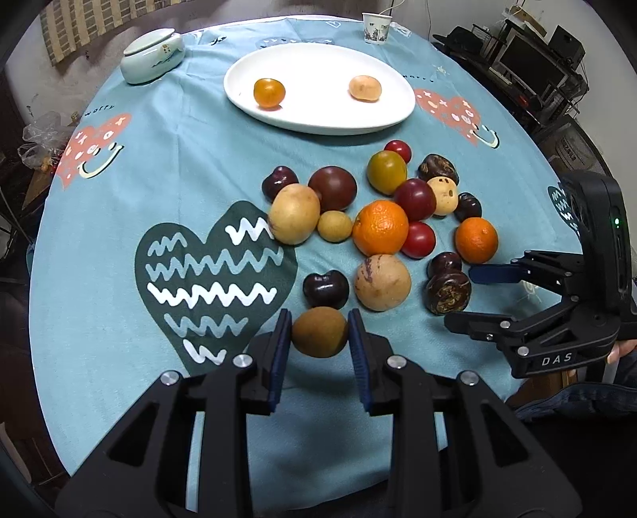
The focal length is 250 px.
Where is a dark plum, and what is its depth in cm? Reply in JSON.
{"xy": [325, 288], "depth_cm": 16.2}
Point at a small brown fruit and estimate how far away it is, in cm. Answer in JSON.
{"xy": [319, 333], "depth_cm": 11.2}
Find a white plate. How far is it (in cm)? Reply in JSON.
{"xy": [319, 115], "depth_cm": 25.8}
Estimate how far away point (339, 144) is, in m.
0.24
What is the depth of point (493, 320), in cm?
12.4
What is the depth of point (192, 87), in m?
0.27
